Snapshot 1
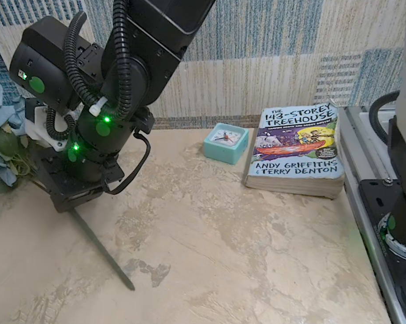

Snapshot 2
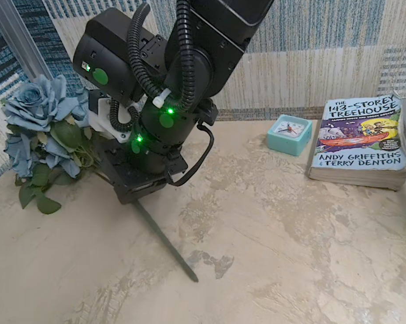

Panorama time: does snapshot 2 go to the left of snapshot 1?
Yes
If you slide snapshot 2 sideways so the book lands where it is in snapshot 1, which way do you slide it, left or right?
Left
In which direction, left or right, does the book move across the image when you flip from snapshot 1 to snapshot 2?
Right
